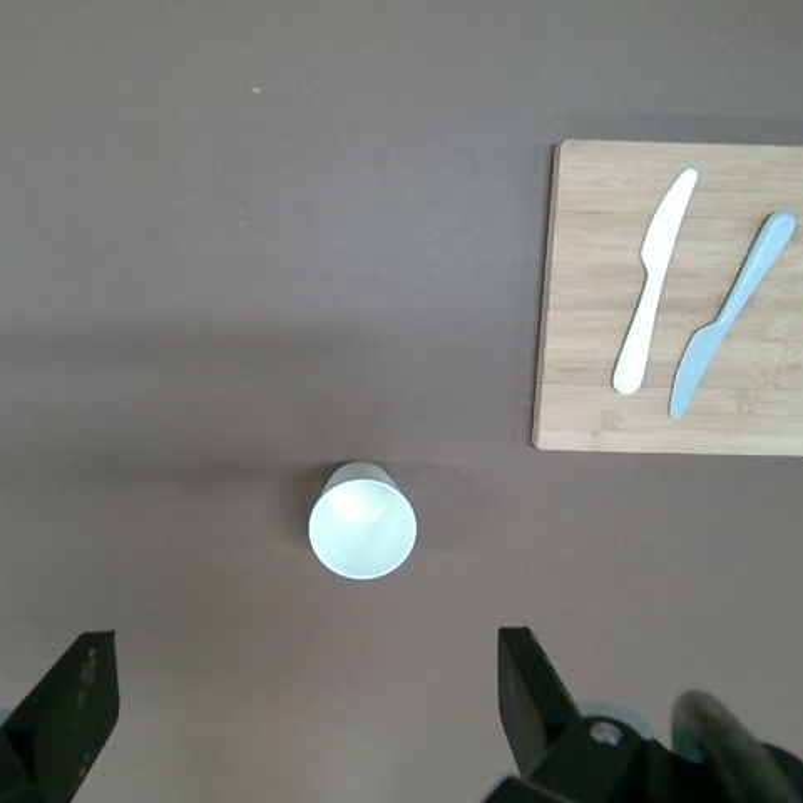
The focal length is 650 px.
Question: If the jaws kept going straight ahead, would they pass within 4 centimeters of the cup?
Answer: No

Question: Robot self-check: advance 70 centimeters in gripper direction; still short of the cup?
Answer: No

